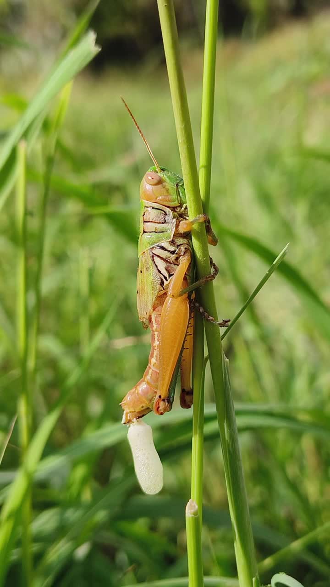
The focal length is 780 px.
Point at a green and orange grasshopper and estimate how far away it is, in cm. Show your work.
Location: (165, 291)
Opposite edges: (125, 103), (162, 413)
Apparent size = sqrt((162 - 125)**2 + (413 - 103)**2) = 312 px
Physical size ~ 3.8 cm
Depth = focal length * physical size / apparent size = 780 * 3.8 / 312 = 9.5 cm
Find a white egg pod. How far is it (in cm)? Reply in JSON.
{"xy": [145, 457], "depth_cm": 8.9}
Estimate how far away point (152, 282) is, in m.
0.10
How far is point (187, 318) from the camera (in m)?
0.09
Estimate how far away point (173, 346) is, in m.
0.09
